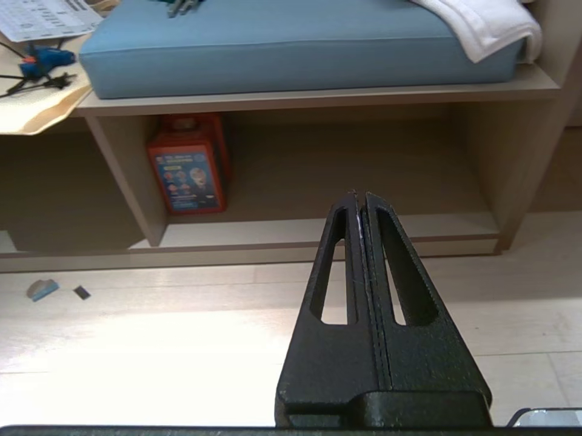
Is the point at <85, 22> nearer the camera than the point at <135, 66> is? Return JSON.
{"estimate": false}
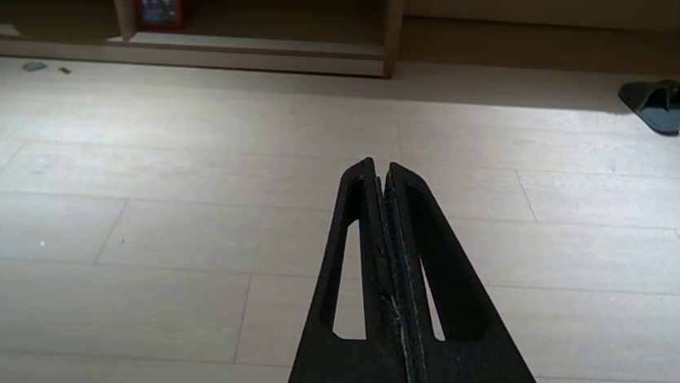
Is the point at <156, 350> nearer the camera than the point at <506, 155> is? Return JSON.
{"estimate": true}
